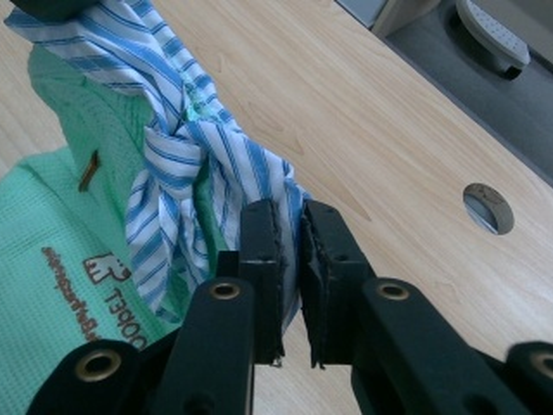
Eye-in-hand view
**Give a pixel on a knot, and its distance along the optical axis in centimeters.**
[178, 144], 10 centimetres

**Estimate the true distance between the surface at [343, 111] and the green bag seen at [0, 286].**
Roughly 28 centimetres in a straight line.

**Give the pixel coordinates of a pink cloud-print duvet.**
I can't answer that: there isn't a pink cloud-print duvet in the photo.

**distance from camera to the surface at [61, 301]?**
Approximately 19 centimetres.

